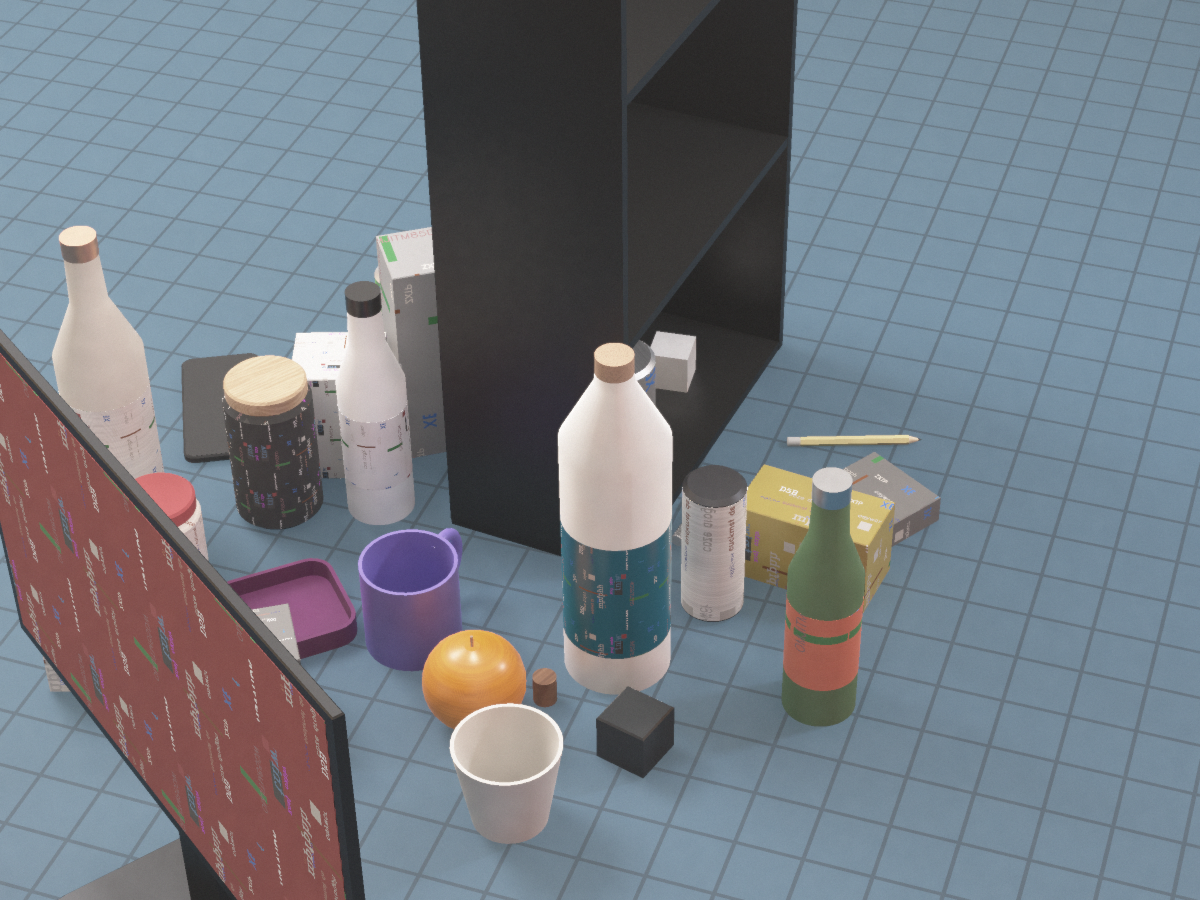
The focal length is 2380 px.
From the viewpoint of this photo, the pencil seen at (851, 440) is 2.19 m away.
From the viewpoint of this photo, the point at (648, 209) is 2.07 m away.
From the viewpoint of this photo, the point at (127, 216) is 2.51 m away.
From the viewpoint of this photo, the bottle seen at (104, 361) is 1.97 m away.
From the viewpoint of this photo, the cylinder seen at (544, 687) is 1.92 m away.
